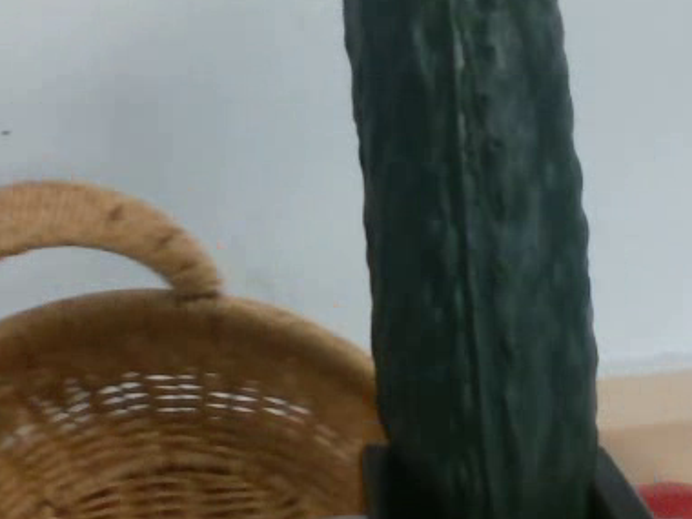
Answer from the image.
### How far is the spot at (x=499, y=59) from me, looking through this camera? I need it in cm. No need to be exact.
15 centimeters

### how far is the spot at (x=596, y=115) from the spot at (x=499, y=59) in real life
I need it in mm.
333 millimeters

